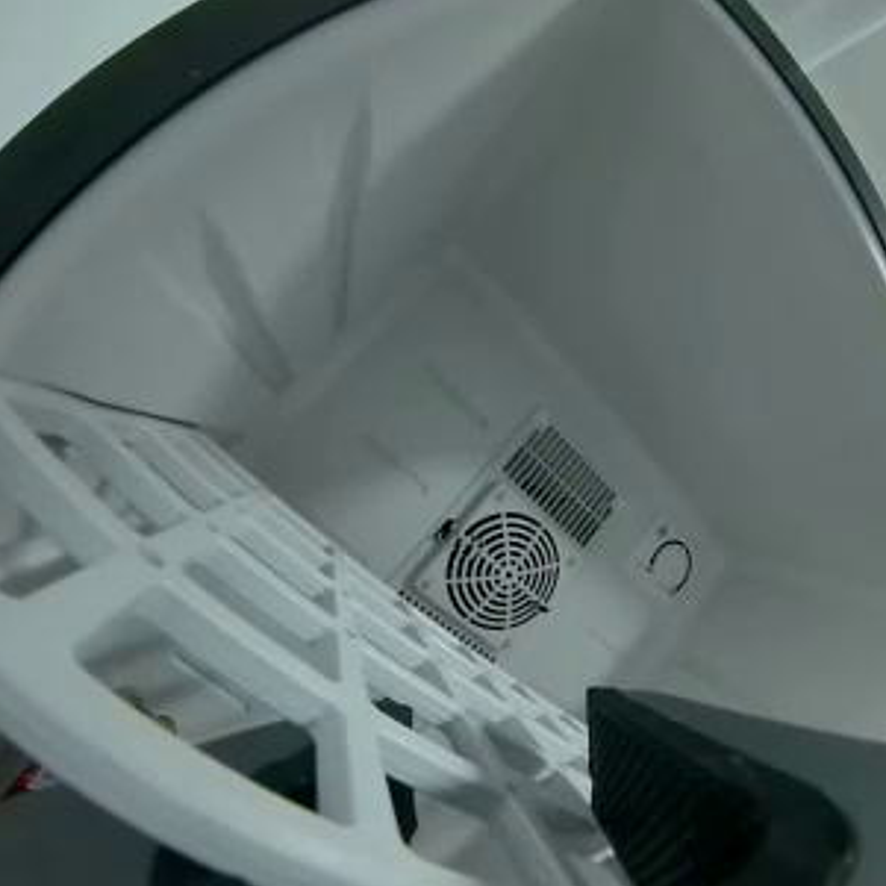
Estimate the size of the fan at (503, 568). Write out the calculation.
True size ≈ 8.3 cm
Edge pixels: (503, 510), (503, 631)
Size in pixels = 631 − 510 = 121 px
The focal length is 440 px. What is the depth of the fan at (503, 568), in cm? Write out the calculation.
Depth = focal length × true size ÷ size in pixels = 440 × 8.3 ÷ 121 = 30.2 cm
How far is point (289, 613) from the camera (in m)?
0.088
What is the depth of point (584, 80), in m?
0.125
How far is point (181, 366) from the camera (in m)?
0.099
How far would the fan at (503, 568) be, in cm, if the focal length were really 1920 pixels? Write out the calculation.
Depth = focal length × true size ÷ size in pixels = 1920 × 8.3 ÷ 121 = 131.7 cm
